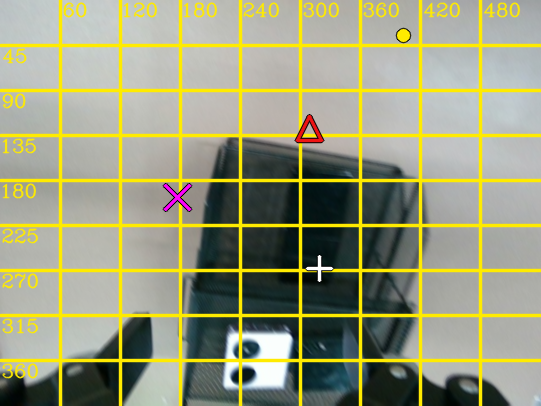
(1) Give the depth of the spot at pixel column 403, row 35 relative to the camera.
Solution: 40.0 cm or so.
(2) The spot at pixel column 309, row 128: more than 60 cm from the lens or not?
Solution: No
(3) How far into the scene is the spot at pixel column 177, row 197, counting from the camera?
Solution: Approximately 46.3 cm.
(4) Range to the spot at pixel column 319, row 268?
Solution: Around 50.5 cm.
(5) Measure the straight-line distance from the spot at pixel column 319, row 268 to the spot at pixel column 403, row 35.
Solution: I'd say 33.6 cm.
